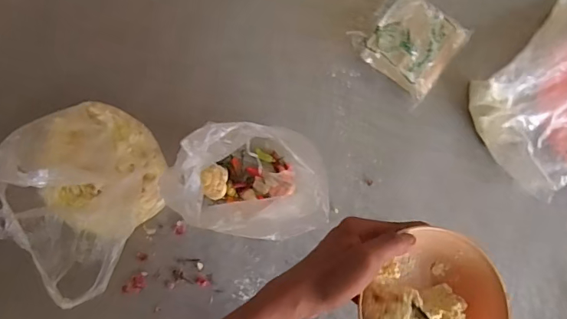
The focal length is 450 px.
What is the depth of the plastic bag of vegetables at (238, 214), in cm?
47.6
